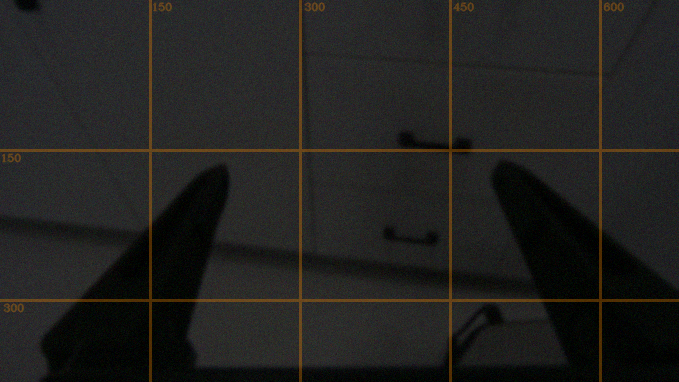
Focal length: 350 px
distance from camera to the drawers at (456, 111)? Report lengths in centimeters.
Roughly 46.9 centimetres
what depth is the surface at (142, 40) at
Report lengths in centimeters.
Roughly 45.4 centimetres
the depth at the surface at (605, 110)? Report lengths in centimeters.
Roughly 44.3 centimetres
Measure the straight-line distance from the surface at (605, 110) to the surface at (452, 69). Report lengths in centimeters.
Roughly 20.6 centimetres
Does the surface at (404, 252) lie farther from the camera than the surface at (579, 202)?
Yes
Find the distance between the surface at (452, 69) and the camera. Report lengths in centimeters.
Roughly 43.0 centimetres
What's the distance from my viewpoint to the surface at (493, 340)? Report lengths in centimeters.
Roughly 49.8 centimetres
